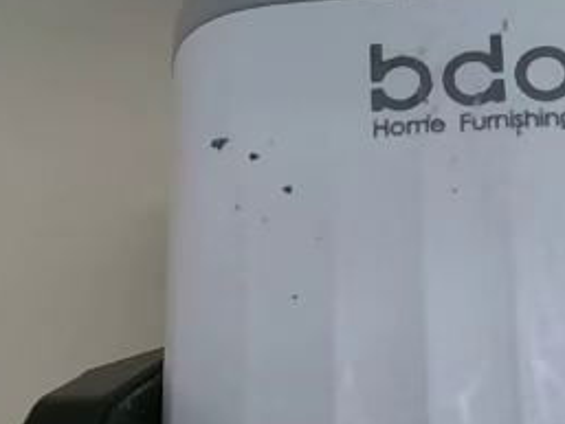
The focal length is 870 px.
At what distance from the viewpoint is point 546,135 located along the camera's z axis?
0.259 ft

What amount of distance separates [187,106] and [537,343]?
0.042m

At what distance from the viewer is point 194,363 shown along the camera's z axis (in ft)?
0.255

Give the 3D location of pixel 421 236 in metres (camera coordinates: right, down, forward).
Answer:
(0.012, 0.002, 0.078)

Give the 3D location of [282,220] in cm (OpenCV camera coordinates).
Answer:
(0.0, 0.1, 8.0)

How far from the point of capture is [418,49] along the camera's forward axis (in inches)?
3.37

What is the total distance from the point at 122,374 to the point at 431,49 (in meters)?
0.043

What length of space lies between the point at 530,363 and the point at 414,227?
0.016 metres

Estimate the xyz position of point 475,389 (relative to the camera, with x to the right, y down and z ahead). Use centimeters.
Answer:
(1.6, 1.5, 7.0)

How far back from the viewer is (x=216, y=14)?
0.303 feet

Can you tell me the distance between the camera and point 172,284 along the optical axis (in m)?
0.083

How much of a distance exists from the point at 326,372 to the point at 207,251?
1.6cm

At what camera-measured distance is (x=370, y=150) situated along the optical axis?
82 mm

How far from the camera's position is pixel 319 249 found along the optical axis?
7.9 centimetres

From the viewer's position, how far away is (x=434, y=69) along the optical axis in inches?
3.31

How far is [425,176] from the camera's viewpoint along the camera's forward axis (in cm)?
8.0

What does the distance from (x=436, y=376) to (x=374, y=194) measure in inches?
0.73
